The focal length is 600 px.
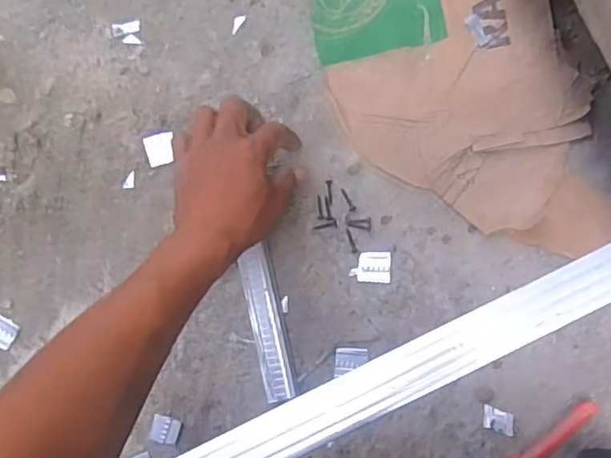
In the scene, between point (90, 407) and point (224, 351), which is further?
point (224, 351)

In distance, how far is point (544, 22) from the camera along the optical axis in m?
0.538

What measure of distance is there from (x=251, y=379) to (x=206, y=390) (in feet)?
0.144

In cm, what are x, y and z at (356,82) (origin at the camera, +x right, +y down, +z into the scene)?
(4.9, -13.5, 57.1)

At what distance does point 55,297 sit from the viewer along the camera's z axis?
1.943 feet

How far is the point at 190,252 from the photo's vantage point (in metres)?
0.409

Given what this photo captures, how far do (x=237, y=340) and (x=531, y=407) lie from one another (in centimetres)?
27.3

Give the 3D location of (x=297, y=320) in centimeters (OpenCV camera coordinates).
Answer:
(-0.7, 8.5, 55.3)

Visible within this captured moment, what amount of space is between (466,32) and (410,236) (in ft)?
0.634

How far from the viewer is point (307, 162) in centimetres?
57.0

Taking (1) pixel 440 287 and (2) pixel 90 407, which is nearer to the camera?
(2) pixel 90 407

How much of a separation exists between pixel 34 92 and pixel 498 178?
0.456m

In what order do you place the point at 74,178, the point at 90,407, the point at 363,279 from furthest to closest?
the point at 74,178
the point at 363,279
the point at 90,407

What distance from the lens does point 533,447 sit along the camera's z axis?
498 mm

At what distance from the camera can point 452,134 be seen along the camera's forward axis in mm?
543

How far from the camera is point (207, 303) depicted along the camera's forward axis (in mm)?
568

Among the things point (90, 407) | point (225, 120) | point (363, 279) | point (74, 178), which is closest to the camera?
point (90, 407)

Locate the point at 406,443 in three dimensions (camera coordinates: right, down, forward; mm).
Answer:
(91, 193, 521)

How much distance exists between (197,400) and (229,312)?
8.7 centimetres

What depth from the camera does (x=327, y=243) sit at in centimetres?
55.9

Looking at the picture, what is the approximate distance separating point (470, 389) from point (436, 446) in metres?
0.060

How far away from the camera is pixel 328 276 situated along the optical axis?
1.821 ft

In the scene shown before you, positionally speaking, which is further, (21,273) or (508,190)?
(21,273)
